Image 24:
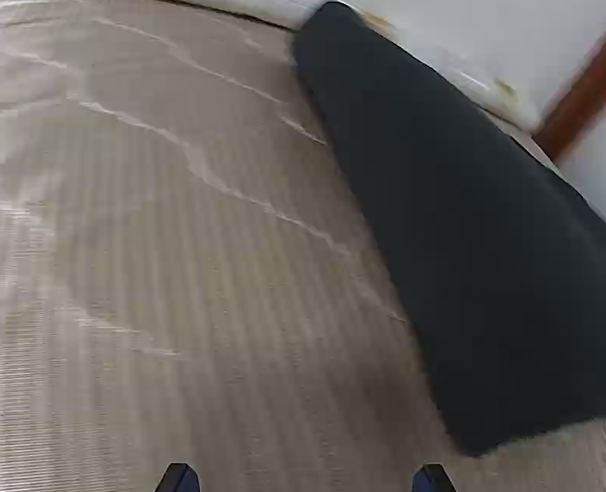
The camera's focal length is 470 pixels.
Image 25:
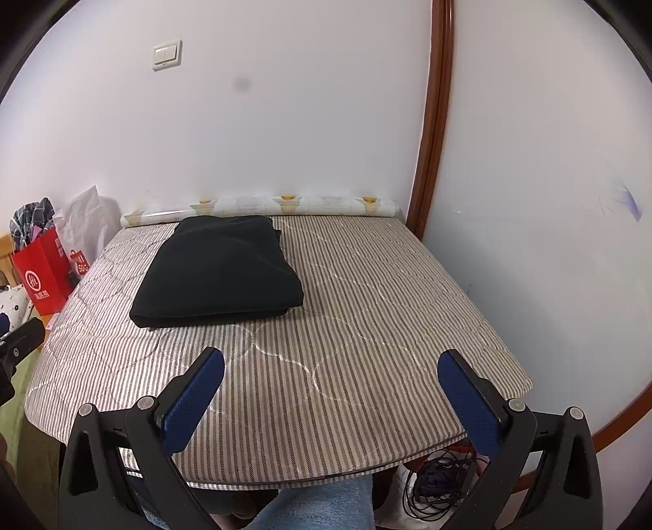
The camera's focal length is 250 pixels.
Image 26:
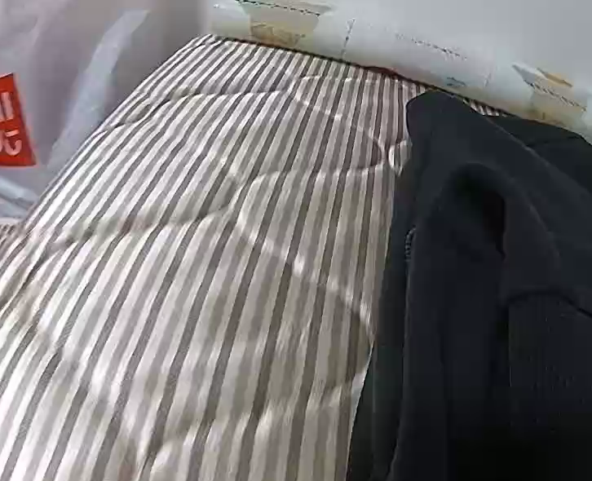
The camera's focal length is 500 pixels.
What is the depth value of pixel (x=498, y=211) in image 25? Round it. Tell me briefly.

Approximately 56 cm.

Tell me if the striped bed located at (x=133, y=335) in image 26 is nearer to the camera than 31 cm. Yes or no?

yes

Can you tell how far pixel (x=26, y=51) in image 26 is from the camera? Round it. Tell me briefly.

36 cm.

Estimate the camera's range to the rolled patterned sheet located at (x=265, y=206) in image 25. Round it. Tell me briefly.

I'd estimate 72 cm.

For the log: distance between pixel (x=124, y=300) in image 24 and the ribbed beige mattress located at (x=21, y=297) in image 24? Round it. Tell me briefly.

roughly 4 cm

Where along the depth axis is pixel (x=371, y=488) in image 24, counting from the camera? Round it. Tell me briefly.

Roughly 17 cm.

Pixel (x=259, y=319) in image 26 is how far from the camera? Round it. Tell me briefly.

Maybe 22 cm.

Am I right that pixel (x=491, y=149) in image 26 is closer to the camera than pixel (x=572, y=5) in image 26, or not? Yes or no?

yes

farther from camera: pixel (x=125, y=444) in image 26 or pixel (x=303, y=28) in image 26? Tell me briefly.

Looks like pixel (x=303, y=28) in image 26.

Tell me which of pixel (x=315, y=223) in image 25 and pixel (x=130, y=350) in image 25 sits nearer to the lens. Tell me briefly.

Pixel (x=130, y=350) in image 25 sits closer.

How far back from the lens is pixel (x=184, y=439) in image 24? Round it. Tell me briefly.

About 16 cm from the camera.

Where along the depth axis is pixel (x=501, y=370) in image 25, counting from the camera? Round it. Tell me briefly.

Roughly 33 cm from the viewpoint.

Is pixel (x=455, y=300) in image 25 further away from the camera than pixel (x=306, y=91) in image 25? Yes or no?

no

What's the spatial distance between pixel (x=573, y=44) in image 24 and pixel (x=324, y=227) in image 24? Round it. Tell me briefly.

approx 63 cm

